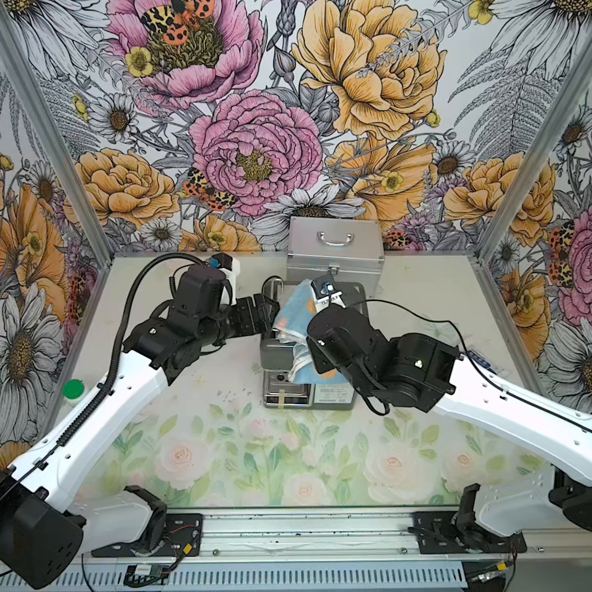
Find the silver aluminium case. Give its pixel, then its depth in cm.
(341, 250), 104.3 cm
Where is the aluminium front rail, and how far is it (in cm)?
(263, 539), 76.5 cm
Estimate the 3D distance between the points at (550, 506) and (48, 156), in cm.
117.9
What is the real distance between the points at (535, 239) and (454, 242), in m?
0.253
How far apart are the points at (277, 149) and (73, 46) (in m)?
0.483
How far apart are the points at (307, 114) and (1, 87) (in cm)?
64.6
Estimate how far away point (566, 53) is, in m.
0.840
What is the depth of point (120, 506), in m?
0.590
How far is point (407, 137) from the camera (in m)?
0.981
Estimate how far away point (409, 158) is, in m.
1.027
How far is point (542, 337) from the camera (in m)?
1.015
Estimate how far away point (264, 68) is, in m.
0.854
